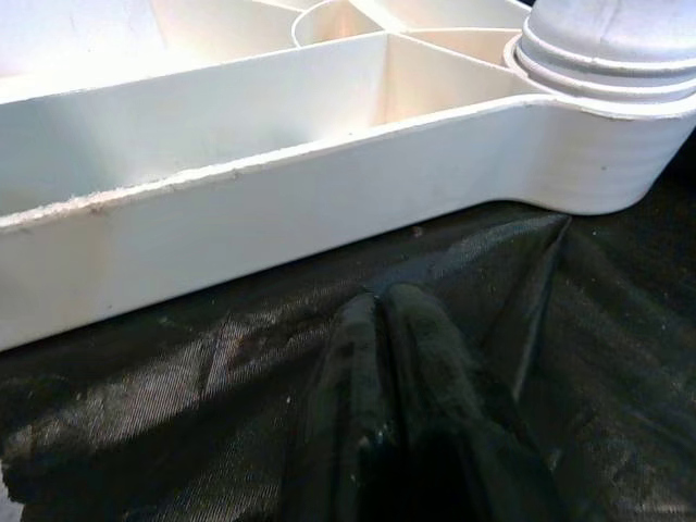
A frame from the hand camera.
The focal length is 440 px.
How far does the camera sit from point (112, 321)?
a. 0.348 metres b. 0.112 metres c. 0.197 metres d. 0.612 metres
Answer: b
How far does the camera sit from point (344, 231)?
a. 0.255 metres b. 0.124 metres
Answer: b
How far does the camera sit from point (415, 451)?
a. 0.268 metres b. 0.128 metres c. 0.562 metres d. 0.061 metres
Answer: d
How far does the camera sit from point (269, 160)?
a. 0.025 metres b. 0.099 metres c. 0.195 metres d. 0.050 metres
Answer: b
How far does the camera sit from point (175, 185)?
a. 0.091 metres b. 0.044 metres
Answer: a
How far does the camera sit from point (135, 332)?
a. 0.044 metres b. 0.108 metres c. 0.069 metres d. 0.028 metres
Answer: b
